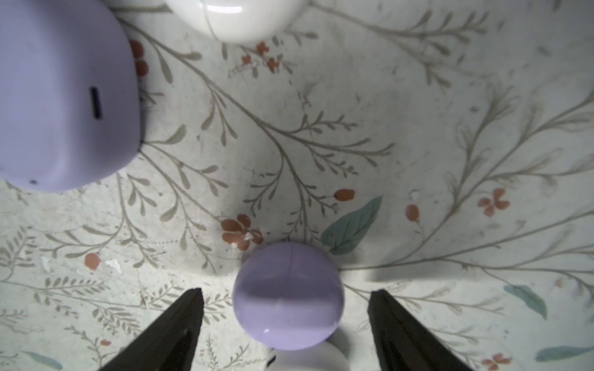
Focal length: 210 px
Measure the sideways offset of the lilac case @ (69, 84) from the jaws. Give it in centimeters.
Close to 5.7 cm to the left.
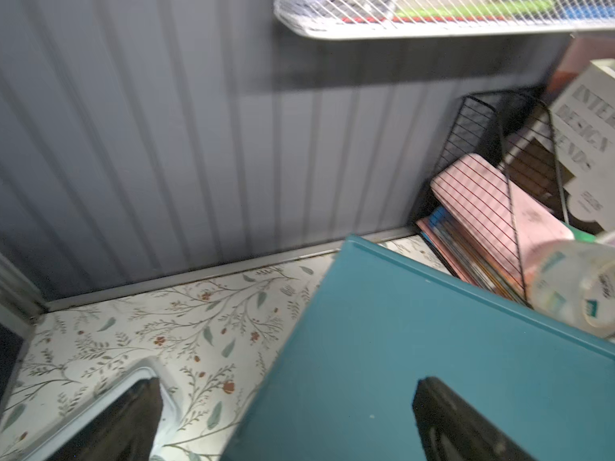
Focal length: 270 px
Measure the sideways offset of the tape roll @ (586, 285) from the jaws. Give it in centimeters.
Close to 35.3 cm to the right.
